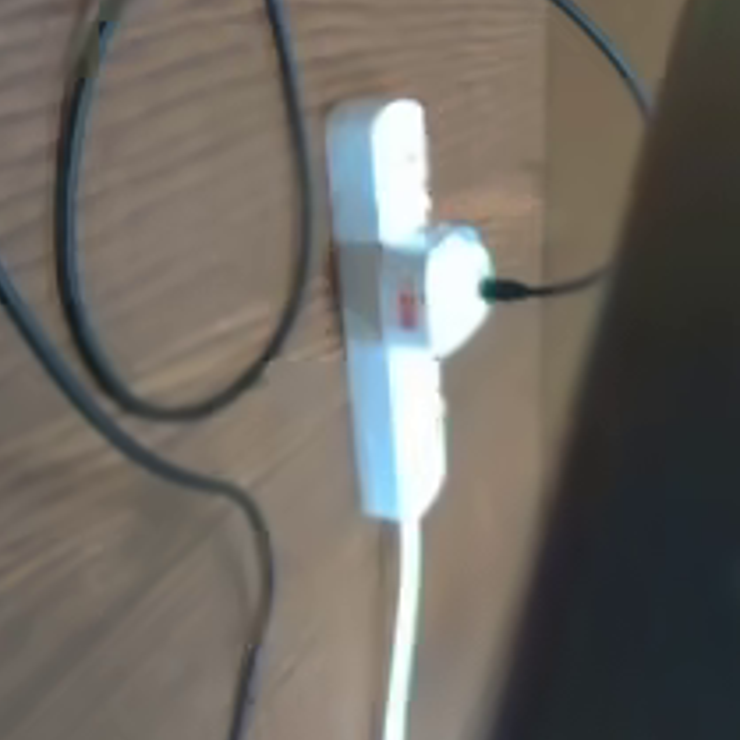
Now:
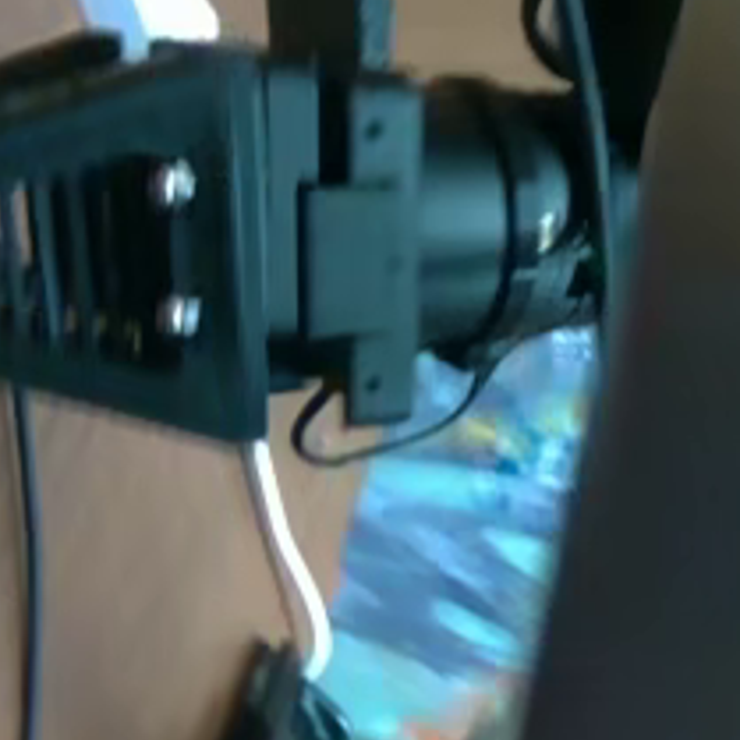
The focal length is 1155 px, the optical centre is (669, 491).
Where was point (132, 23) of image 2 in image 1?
[384, 404]
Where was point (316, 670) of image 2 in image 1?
out of view
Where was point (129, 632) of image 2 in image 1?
out of view
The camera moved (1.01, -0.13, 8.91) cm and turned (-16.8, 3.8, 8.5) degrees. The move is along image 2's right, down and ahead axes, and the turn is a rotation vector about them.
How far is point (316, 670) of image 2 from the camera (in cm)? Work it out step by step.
Match in image 1: out of view, so can't triangulate
Depth by eye ≈ 63.0 cm
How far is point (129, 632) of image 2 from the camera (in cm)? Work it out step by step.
Match in image 1: out of view, so can't triangulate
Depth by eye ≈ 45.9 cm
